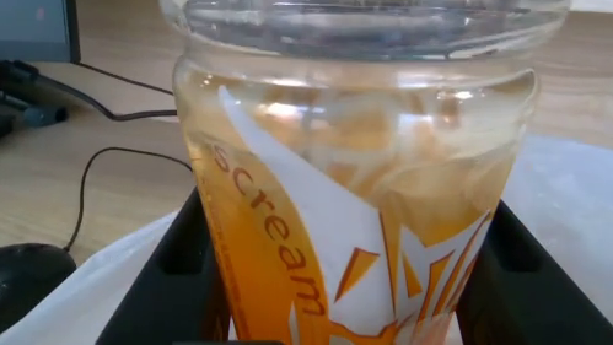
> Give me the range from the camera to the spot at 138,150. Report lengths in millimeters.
407mm.
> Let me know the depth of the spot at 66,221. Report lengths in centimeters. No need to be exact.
31cm.
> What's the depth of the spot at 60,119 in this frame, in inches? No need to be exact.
18in.
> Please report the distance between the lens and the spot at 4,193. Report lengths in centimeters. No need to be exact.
34cm.
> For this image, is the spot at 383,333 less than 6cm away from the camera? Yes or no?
No.
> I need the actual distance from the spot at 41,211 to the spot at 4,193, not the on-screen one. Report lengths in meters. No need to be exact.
0.05m.
